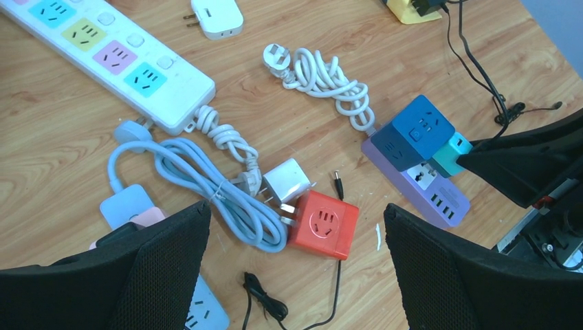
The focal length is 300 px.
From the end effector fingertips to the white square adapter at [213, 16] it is 0.344m.
